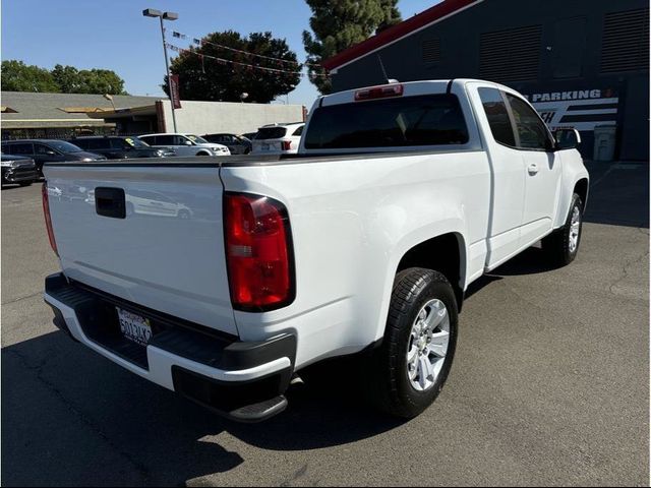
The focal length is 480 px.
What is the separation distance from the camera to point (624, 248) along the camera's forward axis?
634 cm

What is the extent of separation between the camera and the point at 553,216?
4.80 metres

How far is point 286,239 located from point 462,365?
203cm

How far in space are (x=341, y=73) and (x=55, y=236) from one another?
64.4ft

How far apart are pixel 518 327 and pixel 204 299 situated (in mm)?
2862

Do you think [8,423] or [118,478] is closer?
[118,478]

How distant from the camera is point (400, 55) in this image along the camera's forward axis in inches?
763

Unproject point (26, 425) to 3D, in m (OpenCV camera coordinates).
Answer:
(-1.79, 1.09, 2.89)

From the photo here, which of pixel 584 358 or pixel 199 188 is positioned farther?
pixel 584 358

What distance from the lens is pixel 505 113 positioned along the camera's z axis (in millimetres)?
3936

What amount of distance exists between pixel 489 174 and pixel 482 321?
1.40m

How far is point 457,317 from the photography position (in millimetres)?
3041

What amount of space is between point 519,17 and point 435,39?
3.11m

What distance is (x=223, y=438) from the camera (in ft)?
8.92

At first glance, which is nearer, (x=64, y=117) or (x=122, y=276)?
(x=122, y=276)

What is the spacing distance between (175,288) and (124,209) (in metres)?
0.49

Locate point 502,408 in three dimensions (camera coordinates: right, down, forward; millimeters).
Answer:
(1058, 979, 2867)

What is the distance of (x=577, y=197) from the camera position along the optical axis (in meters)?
5.48

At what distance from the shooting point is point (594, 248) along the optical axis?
639 centimetres

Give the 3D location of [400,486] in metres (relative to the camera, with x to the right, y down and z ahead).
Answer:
(0.36, 1.15, 2.29)

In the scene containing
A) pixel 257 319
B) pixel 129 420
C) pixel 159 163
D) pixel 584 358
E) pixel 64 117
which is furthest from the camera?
pixel 64 117

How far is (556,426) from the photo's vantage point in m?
2.67

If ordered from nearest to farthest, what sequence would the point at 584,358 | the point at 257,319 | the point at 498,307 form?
the point at 257,319, the point at 584,358, the point at 498,307
